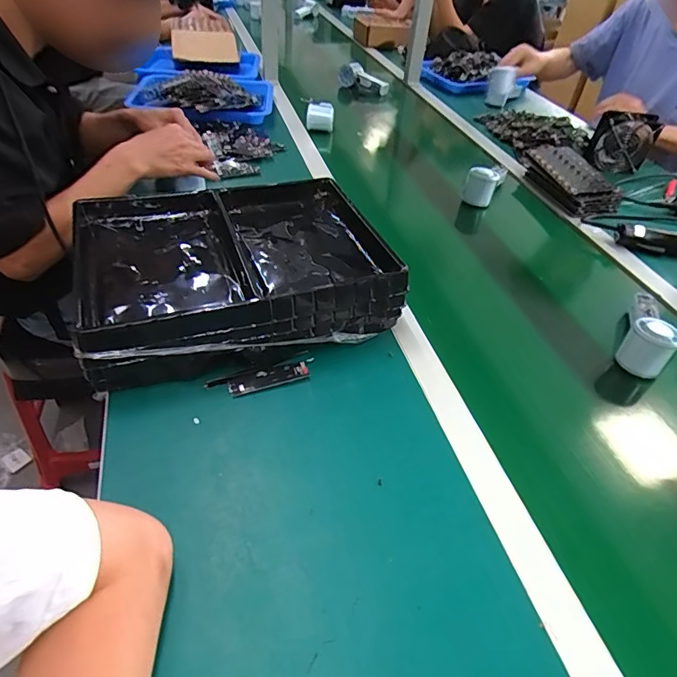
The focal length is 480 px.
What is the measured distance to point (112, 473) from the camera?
0.463 meters

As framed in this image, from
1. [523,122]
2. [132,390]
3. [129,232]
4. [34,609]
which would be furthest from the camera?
[523,122]

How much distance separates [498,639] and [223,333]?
385mm

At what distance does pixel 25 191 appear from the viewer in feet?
2.234

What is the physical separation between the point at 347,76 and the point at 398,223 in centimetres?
72.6

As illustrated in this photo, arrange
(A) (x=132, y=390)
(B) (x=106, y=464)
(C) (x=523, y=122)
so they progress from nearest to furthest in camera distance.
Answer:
(B) (x=106, y=464), (A) (x=132, y=390), (C) (x=523, y=122)

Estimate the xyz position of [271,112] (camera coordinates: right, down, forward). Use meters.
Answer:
(-0.165, -0.560, 1.194)

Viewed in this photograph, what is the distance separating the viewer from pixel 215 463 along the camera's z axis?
0.477 metres

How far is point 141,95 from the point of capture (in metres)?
1.208

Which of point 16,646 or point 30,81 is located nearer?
point 16,646

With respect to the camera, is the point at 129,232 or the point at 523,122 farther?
the point at 523,122

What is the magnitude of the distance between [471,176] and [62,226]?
70.3 cm

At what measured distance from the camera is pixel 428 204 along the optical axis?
6.437 ft

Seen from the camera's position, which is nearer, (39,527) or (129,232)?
(39,527)

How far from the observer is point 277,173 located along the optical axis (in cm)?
101.0

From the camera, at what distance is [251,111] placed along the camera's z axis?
1.168m

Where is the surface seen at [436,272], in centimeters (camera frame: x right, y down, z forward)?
(43.7, -29.3, 212.6)

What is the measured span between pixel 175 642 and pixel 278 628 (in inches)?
3.01

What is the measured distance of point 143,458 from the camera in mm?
483

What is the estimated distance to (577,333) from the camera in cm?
169.8

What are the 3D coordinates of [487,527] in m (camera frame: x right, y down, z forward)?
(0.143, 0.181, 0.457)

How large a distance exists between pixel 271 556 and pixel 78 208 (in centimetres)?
54.4

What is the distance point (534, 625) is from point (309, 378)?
1.061 ft
